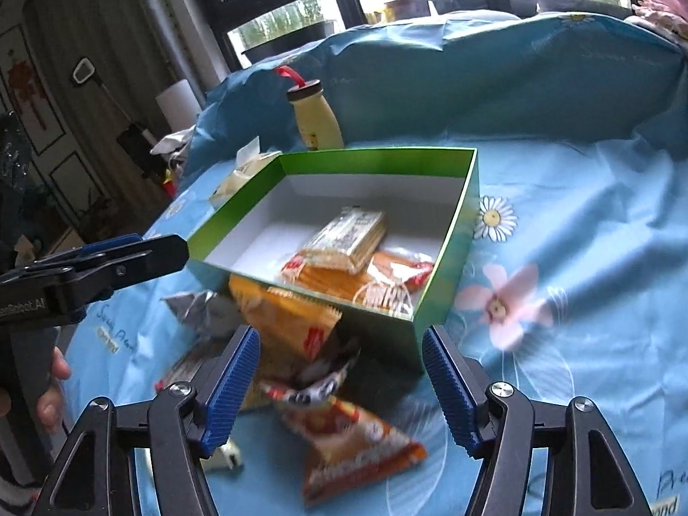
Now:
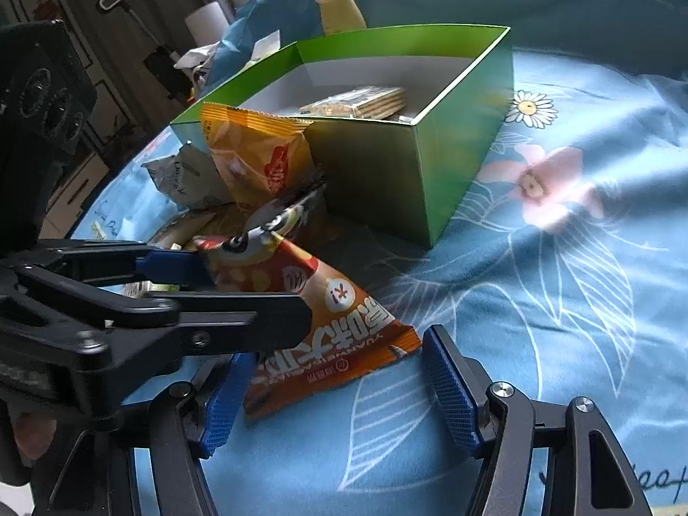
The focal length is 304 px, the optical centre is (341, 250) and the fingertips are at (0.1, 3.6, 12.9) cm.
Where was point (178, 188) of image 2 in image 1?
[204, 326]
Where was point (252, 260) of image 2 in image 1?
[313, 410]
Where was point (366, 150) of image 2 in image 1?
[375, 323]
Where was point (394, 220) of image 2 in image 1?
[396, 358]
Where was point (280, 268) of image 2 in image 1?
[334, 417]
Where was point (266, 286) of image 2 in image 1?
[322, 424]
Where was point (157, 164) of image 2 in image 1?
[178, 301]
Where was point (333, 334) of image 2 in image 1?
[369, 454]
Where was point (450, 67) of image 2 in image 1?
[424, 187]
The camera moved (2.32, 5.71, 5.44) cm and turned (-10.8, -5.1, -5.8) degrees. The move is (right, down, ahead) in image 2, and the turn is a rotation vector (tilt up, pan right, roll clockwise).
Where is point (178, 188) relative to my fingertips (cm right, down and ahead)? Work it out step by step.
Match in image 1: (204, 326)
Lens distortion: too large to triangulate
Estimated depth: about 20.9 cm
Right of the camera: about -12.7 cm
Down from the camera: about -4.8 cm
From the fingertips = (right, down, depth) - fingertips = (-12.7, -4.8, 20.9) - (0.1, 3.6, 12.9) = (-12.8, -8.4, 8.0) cm
Between the fingers? no
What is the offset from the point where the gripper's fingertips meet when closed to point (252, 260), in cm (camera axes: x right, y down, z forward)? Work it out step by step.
Match in image 1: (313, 410)
Lens distortion: too large to triangulate
Estimated depth: about 11.4 cm
Right of the camera = (x - centre x) * depth / focal length = (252 - 341) * 11.4 / 304 = -3.3 cm
Down from the camera = (y - centre y) * depth / focal length = (260 - 250) * 11.4 / 304 = 0.4 cm
From the fingertips = (right, down, depth) - fingertips = (-3.3, 0.4, 11.4) - (0.1, 3.6, 12.9) = (-3.4, -3.2, -1.5) cm
Between the fingers? no
